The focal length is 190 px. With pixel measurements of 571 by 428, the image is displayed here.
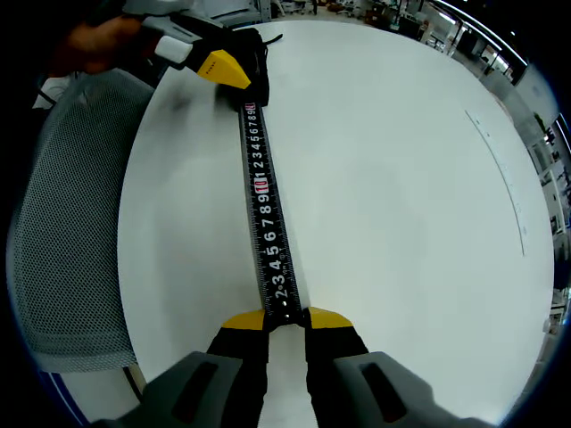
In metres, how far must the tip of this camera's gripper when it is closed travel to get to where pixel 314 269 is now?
0.03

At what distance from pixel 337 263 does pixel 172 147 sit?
0.20 metres

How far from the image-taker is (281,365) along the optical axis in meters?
0.11

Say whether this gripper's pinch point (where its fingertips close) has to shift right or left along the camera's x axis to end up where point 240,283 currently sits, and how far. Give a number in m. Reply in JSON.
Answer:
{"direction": "left", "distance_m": 0.039}

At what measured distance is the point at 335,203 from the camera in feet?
0.47

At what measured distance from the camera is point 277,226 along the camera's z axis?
130mm

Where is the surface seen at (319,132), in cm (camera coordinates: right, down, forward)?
(3.1, -8.5, 16.5)

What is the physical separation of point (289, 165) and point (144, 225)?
0.492ft

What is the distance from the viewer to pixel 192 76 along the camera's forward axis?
21.5 cm

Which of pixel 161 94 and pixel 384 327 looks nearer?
pixel 384 327

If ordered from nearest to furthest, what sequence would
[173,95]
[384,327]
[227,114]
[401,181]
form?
1. [384,327]
2. [401,181]
3. [227,114]
4. [173,95]

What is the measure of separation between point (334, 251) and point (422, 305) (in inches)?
3.79

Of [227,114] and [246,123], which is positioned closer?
[246,123]

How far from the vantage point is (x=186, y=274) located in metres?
0.13

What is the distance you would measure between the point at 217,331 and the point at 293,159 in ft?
0.51

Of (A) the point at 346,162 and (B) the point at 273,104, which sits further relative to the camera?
(B) the point at 273,104

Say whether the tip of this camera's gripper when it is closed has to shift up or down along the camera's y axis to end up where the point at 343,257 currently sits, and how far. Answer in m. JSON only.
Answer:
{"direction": "up", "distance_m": 0.035}

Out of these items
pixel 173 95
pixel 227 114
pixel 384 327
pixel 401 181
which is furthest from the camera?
pixel 173 95

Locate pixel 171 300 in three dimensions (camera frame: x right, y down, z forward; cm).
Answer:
(-9.7, 6.7, 12.7)

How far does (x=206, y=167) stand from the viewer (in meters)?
0.16

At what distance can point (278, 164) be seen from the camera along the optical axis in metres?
0.16

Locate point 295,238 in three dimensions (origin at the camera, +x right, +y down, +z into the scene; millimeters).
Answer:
(6, 13, 139)

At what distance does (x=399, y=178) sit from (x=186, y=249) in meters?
0.20

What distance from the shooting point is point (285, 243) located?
0.13m

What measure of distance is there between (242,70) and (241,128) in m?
0.06

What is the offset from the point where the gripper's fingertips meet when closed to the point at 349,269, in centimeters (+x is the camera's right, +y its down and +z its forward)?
(4.2, -2.6, 0.6)

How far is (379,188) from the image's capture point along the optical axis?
0.484ft
